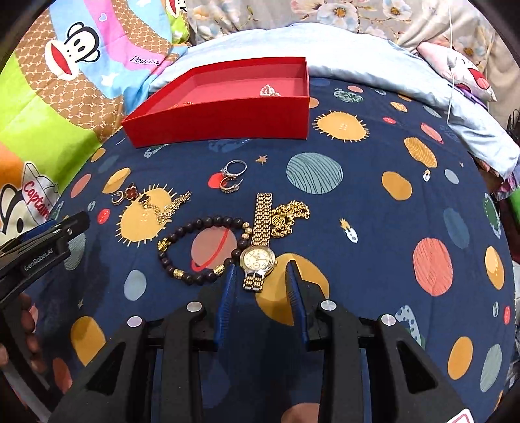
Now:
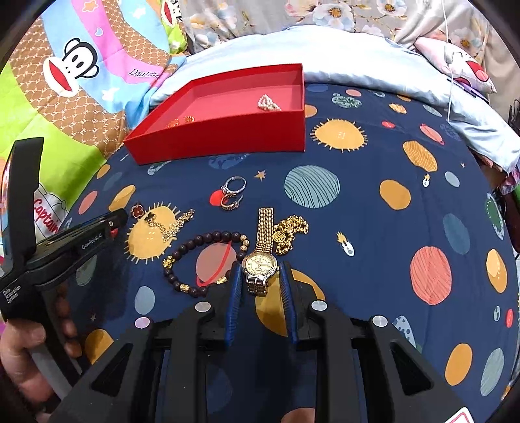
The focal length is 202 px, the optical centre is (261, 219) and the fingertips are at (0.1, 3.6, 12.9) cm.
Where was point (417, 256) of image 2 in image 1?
[420, 246]
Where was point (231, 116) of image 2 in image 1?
[233, 100]
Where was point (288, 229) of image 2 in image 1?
[288, 214]
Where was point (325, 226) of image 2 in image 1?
[327, 212]
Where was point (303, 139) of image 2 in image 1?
[306, 127]
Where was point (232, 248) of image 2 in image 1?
[232, 232]
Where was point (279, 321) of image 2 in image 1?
[284, 310]
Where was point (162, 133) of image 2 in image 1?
[161, 116]
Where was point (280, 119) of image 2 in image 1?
[283, 106]
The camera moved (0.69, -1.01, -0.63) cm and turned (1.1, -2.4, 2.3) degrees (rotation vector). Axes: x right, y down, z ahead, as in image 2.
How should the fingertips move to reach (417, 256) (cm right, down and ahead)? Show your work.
Match in image 1: (420, 246)
Lens distortion: too large to triangulate
Estimated depth ≈ 12.1 cm
Right of the camera ≈ 12.3 cm
Down from the camera ≈ 2.9 cm
Offset = (right, down, depth) − fingertips = (12.3, 2.9, 12.1) − (0.1, 3.6, 12.9) = (12.2, -0.7, -0.8) cm
Is that point where the fingertips would close? no
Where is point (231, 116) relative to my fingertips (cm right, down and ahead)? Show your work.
Match in image 1: (233, 100)
Lens distortion: too large to triangulate
Estimated depth ≈ 17.7 cm
Right of the camera ≈ -2.8 cm
Down from the camera ≈ -9.9 cm
Offset = (right, down, depth) − fingertips = (-2.8, -9.9, 17.7) − (0.1, 3.6, 12.9) = (-2.9, -13.5, 4.8) cm
Is that point where the fingertips would close? no
